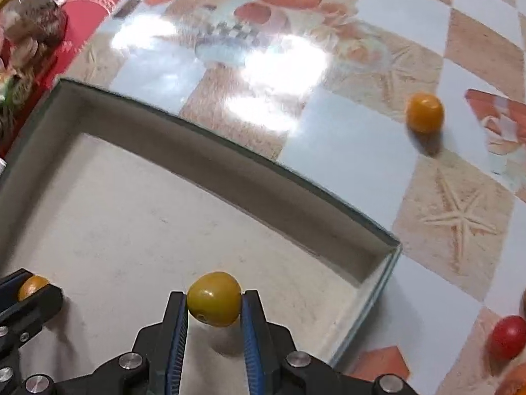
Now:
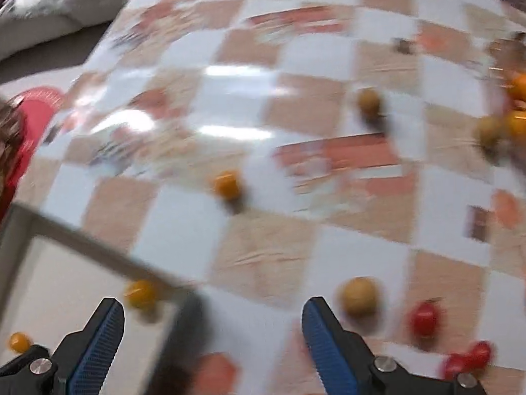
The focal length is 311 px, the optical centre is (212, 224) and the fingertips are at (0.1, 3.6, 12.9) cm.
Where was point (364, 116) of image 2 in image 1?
out of view
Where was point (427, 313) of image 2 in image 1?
out of view
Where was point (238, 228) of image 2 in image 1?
[433, 175]
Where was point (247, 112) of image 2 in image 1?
[427, 37]
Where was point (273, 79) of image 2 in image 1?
[449, 14]
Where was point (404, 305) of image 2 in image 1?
out of view
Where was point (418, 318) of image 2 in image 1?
out of view
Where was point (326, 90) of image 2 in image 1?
[503, 48]
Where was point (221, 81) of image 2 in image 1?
out of view
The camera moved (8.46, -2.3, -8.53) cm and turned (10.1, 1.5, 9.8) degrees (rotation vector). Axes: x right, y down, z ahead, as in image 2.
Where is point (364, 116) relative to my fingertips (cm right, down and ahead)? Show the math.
In image 1: out of view, so can't triangulate
Depth by eye ≈ 20.5 cm
Right of the camera ≈ 11.6 cm
Down from the camera ≈ -8.2 cm
Offset = (right, down, depth) − fingertips = (11.6, -8.2, 20.5) − (0.1, 3.6, 12.9) = (11.5, -11.8, 7.6) cm
Is that point where the fingertips would close? no
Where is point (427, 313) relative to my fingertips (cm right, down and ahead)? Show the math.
In image 1: out of view, so can't triangulate
Depth by eye ≈ 14.3 cm
Right of the camera ≈ 12.5 cm
Down from the camera ≈ 5.2 cm
Offset = (right, down, depth) − fingertips = (12.5, 5.2, 14.3) − (0.1, 3.6, 12.9) = (12.4, 1.6, 1.4) cm
Is that point where the fingertips would close? no
